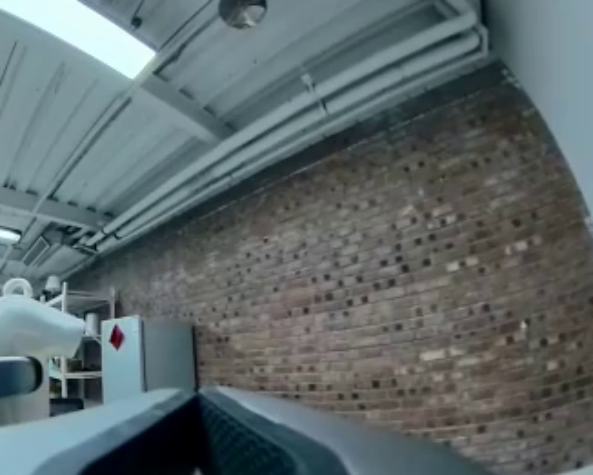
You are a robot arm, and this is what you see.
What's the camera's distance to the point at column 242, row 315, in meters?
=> The point at column 242, row 315 sits about 1.833 m away.
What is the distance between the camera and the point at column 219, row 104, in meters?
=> Roughly 1.767 m.
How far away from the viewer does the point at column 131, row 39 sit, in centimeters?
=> It's roughly 84.6 cm from the lens.
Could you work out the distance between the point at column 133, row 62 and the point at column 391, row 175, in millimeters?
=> I'd say 1463 mm.
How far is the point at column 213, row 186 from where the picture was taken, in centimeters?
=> The point at column 213, row 186 sits about 203.8 cm away.
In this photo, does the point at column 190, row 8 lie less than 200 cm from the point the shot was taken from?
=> yes
